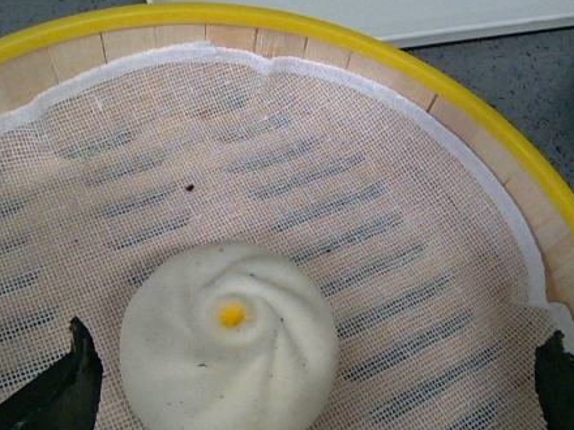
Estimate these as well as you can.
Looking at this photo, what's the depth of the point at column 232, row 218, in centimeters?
17.3 centimeters.
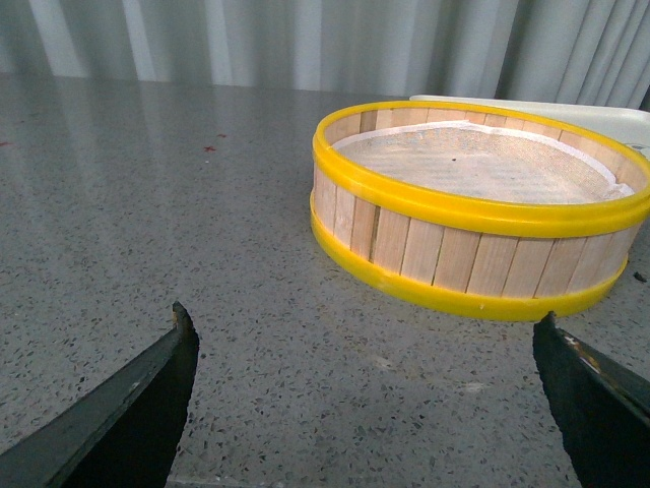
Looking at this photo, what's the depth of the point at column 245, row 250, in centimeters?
26.7 centimeters.
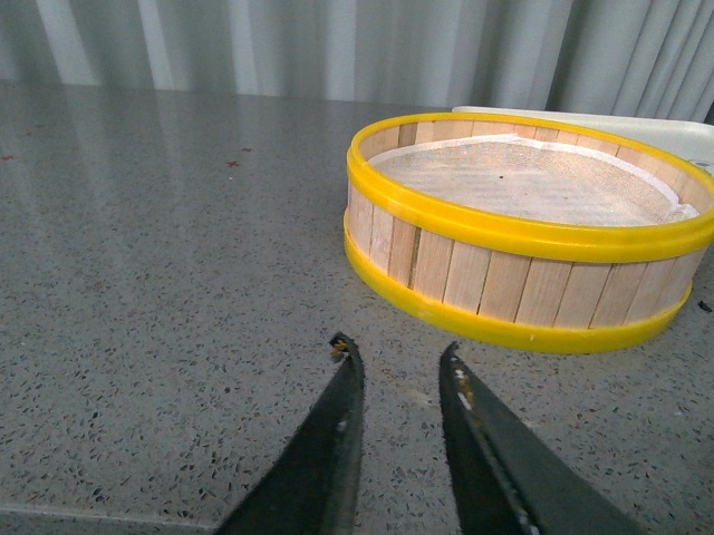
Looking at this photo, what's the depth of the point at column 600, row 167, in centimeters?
34.4 centimeters.
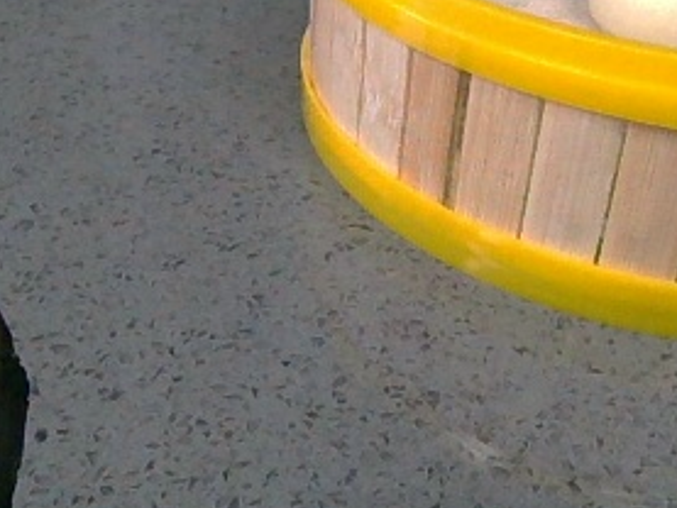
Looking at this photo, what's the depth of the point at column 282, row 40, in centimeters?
34.0 centimeters.
